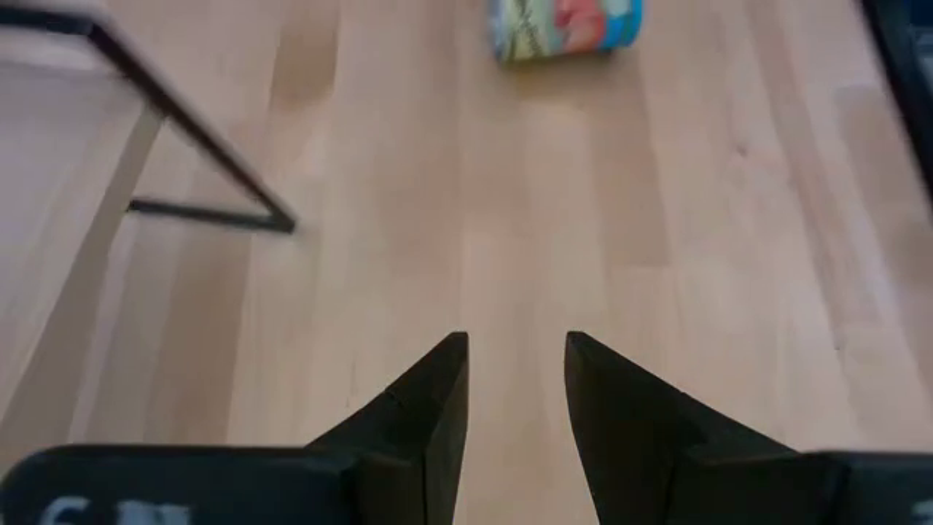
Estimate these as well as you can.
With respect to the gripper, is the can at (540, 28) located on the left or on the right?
Right.
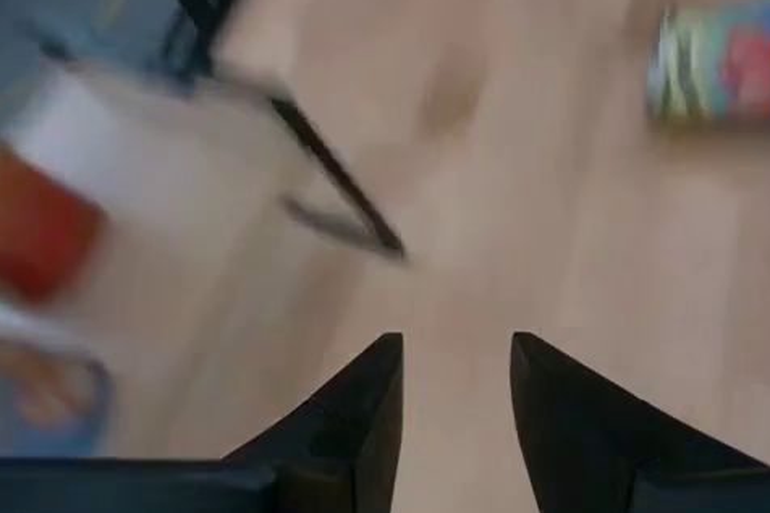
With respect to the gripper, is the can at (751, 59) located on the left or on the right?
Right.
